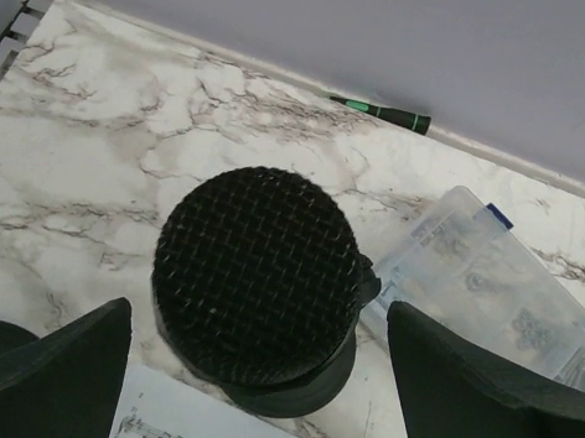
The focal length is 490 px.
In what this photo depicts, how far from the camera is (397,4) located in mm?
374

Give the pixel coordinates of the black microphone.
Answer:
(254, 272)

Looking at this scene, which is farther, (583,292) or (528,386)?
(583,292)

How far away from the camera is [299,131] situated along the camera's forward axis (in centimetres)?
43.6

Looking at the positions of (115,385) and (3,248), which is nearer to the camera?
(115,385)

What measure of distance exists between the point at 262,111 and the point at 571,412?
0.396 meters

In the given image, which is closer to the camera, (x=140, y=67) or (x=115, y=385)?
(x=115, y=385)

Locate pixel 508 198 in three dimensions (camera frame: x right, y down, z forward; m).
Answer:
(0.199, -0.018, 0.452)

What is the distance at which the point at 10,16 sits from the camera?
446 millimetres

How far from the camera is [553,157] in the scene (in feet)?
1.527

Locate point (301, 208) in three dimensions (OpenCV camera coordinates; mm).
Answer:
(2, -2, 95)

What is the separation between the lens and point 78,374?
0.351 feet

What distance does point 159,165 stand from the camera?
1.308ft

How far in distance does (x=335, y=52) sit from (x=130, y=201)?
0.217 meters

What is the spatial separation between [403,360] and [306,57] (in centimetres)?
36.6

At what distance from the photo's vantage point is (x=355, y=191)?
0.424 metres

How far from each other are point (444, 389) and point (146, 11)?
1.484 ft

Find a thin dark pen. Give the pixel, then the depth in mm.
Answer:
[382,113], 458 mm

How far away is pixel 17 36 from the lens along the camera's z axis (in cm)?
44.1
